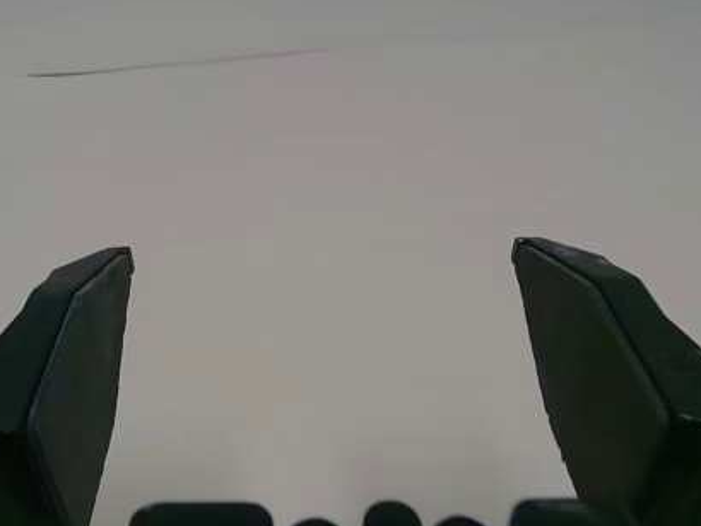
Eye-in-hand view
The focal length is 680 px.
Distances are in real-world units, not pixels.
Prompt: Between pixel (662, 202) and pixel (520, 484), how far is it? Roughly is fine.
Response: Between pixel (520, 484) and pixel (662, 202), the distance is 170mm.

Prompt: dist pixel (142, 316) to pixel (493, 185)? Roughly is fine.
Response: The 3D distance between pixel (142, 316) and pixel (493, 185) comes to 170mm.

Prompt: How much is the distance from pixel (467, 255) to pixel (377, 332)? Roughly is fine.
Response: A straight line from pixel (467, 255) to pixel (377, 332) would be 59mm long.

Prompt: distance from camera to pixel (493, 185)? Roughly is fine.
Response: Looking through the camera, pixel (493, 185) is about 318mm away.

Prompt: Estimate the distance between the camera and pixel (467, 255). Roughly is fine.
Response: The camera is separated from pixel (467, 255) by 279mm.

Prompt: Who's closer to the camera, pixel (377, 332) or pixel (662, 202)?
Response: Of pixel (377, 332) and pixel (662, 202), nearest the camera position is pixel (377, 332).

